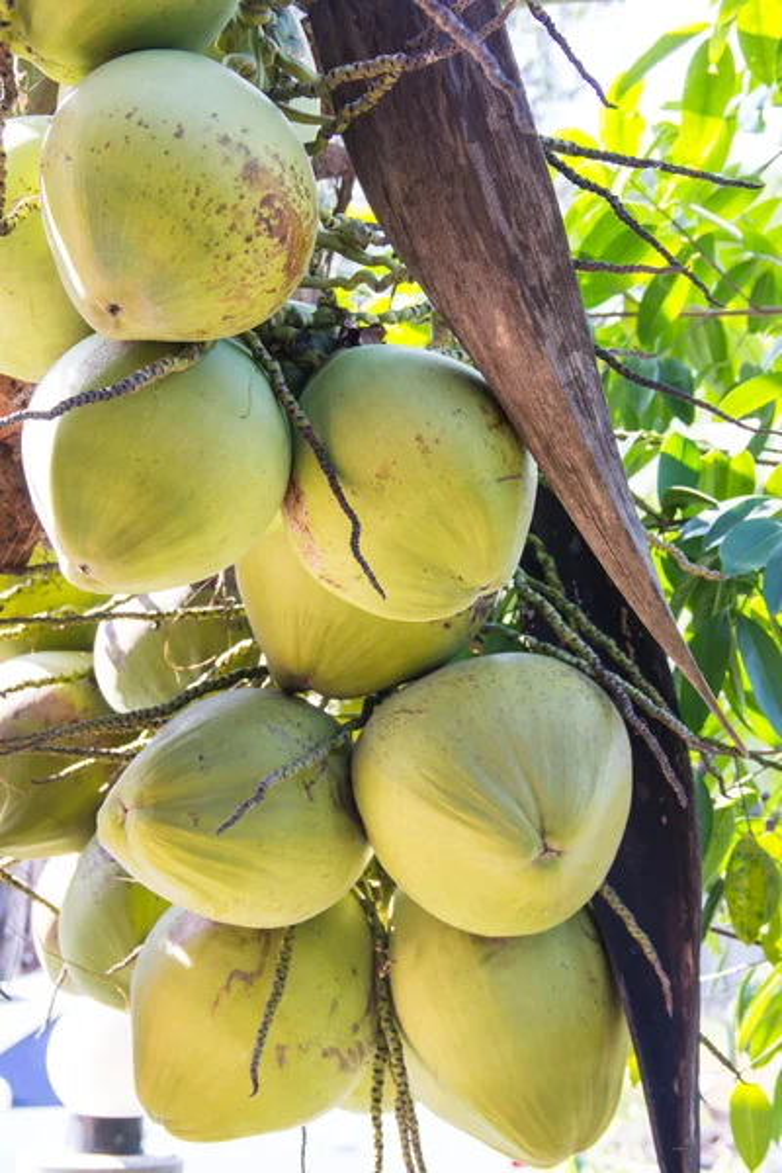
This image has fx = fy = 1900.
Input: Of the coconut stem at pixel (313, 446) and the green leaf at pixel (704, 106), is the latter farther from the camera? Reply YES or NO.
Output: YES
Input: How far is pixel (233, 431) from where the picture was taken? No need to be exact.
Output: ~1.2 meters
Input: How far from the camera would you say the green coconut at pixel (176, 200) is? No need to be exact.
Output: ~1.1 meters
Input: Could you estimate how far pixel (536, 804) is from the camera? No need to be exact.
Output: ~1.3 meters
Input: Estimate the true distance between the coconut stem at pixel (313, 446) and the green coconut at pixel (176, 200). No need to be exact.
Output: ~0.2 meters
